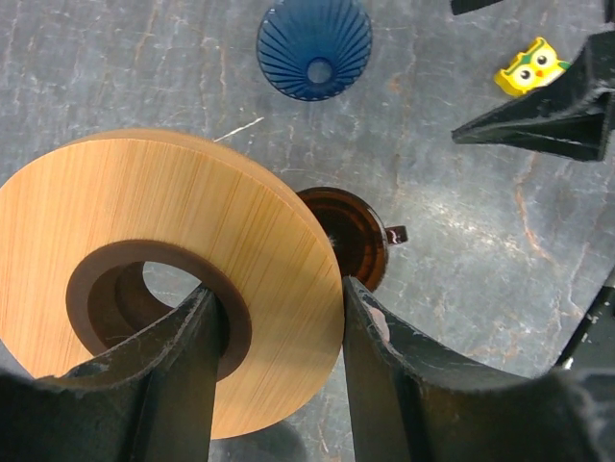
How far from the camera would you say the spot at pixel (143, 160) is (mm)?
108 mm
Which would the camera see as farther away: the spot at pixel (214, 172) or the spot at pixel (292, 388)?
the spot at pixel (292, 388)
what is distance of the spot at pixel (524, 193) to the camera
Report lengths in mm.
409 mm
Where along the depth axis is the spot at pixel (56, 228), counting from the camera (mm)?
118 mm
